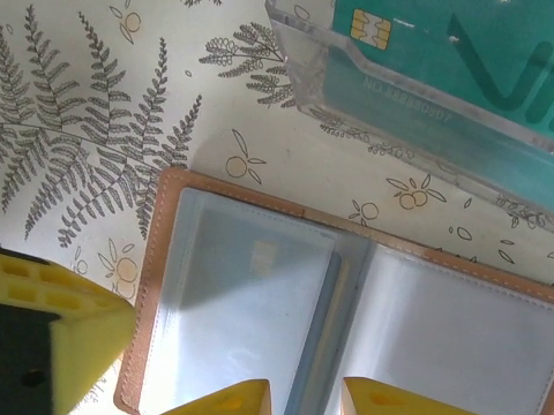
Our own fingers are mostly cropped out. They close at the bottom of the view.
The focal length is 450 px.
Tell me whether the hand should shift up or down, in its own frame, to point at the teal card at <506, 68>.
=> To aim directly at the teal card at <506, 68>, the end effector must shift, in its own frame, up.
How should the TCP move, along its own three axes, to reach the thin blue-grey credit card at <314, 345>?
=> You'd move 0.004 m right, 0.028 m down and 0.052 m forward.
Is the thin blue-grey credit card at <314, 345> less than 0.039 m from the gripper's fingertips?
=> no
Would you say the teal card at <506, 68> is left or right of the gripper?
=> Going by the photo, right.
